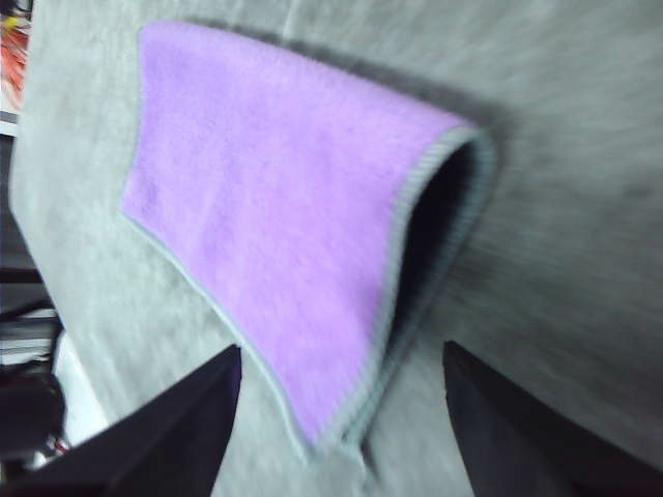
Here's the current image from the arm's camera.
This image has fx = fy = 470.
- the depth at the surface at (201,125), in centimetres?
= 23.7
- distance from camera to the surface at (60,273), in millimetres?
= 444
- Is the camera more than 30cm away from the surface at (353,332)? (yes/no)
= no
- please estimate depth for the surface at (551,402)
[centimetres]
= 11.3
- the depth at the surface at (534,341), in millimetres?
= 117
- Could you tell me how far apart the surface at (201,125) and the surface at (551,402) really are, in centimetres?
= 19.9
